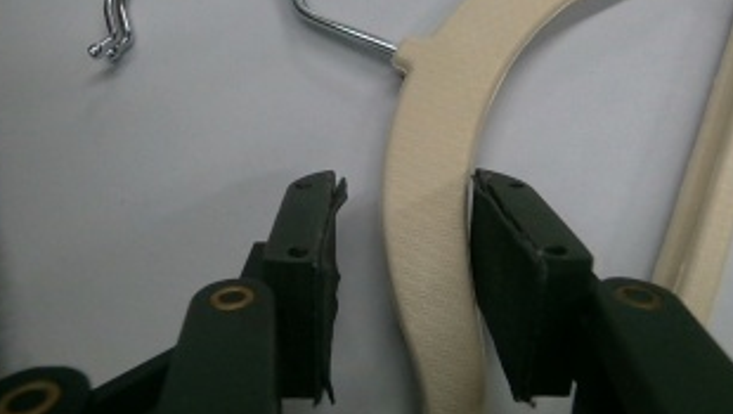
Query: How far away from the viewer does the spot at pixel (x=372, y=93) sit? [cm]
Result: 12.2cm
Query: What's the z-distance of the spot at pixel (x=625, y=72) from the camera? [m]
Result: 0.125m
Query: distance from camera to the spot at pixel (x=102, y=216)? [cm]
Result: 11.2cm
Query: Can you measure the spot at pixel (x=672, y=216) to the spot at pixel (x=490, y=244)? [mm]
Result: 55mm
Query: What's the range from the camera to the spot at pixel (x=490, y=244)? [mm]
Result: 84mm
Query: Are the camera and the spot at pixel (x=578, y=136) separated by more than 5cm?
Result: Yep
